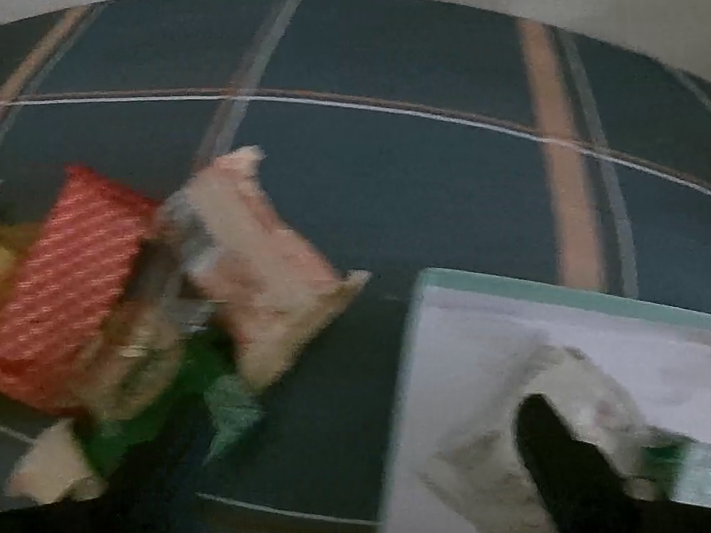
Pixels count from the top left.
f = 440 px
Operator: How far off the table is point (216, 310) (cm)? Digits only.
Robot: 2.9
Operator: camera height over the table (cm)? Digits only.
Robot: 18.8
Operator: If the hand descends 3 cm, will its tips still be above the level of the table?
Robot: yes
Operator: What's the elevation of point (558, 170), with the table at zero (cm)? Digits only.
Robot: 0.0
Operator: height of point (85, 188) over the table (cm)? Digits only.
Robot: 3.0
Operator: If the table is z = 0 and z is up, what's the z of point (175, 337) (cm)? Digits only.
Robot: 3.8
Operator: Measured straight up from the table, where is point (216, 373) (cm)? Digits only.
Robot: 2.5
